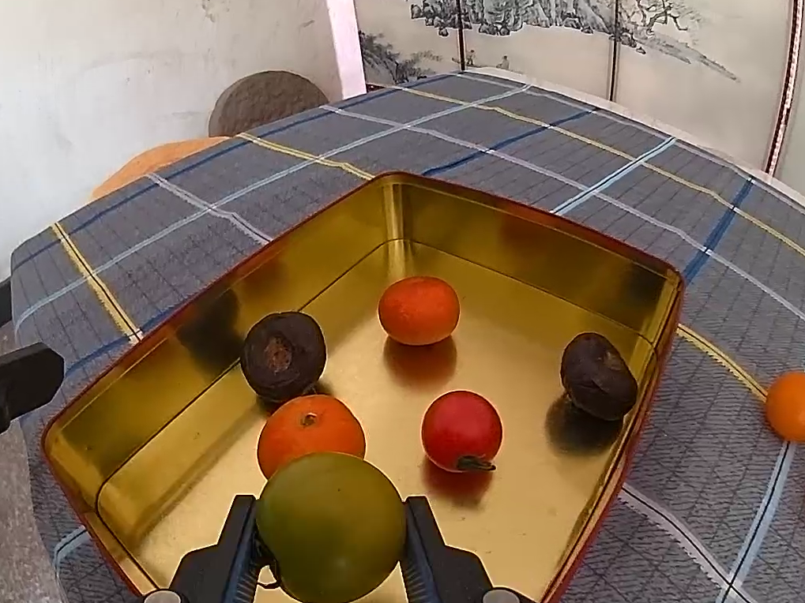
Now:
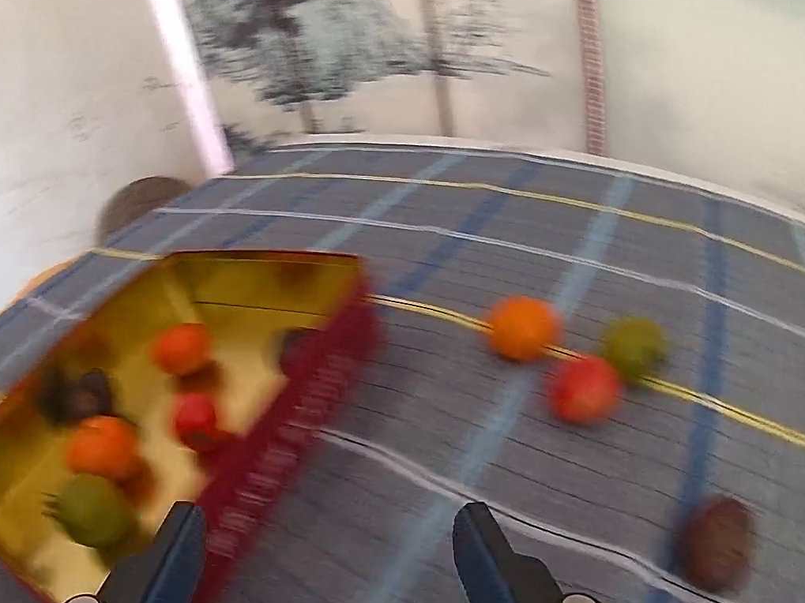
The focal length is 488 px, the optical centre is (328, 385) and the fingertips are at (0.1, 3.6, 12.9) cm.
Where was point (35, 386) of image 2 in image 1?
[189, 318]
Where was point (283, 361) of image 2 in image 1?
[570, 374]
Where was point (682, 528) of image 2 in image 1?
out of view
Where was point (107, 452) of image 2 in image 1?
[332, 456]
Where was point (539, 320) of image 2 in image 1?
out of view
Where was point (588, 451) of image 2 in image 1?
out of view
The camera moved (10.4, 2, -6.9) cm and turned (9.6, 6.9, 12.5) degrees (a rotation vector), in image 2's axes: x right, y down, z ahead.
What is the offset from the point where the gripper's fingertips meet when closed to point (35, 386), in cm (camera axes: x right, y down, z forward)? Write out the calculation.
Match in image 1: (189, 318)
Lens distortion: too large to triangulate
Depth: about 27.6 cm
Right of the camera: about -19.0 cm
Down from the camera: about 0.1 cm
From the fingertips = (right, down, depth) - fingertips = (-19.0, 0.1, 27.6) - (0.1, 3.6, 12.9) = (-19.1, -3.5, 14.7) cm
If I closed now, would that point be between the fingertips? no
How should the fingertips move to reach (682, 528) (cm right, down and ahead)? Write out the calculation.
Match in image 1: out of view, so can't triangulate
Depth: about 16.0 cm
Right of the camera: about 15.0 cm
Down from the camera: about 6.1 cm
From the fingertips = (right, down, depth) - fingertips = (15.0, 6.1, 16.0) - (0.1, 3.6, 12.9) = (14.9, 2.5, 3.1) cm
If I closed now, would that point be between the fingertips? no
